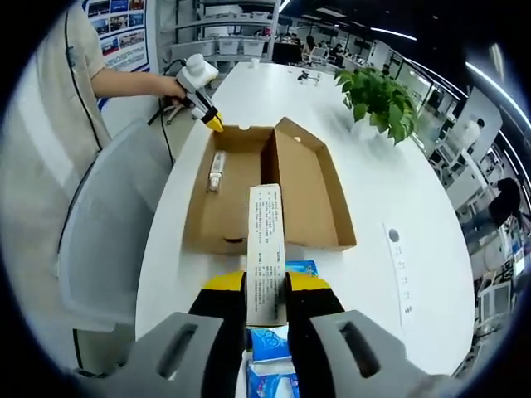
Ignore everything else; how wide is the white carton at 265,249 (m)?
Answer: ~0.028 metres.
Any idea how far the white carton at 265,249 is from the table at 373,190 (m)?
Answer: ~0.467 metres.
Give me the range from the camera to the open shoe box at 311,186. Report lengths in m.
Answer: ~0.377 metres.
